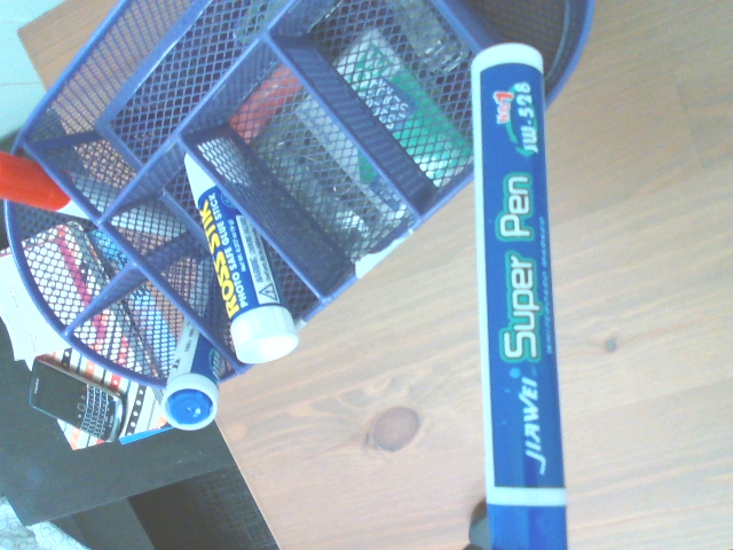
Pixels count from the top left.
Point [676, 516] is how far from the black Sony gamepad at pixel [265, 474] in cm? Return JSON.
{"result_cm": null}
From the camera, how far is point [65, 411] in cm? Return JSON.
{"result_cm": 72.7}
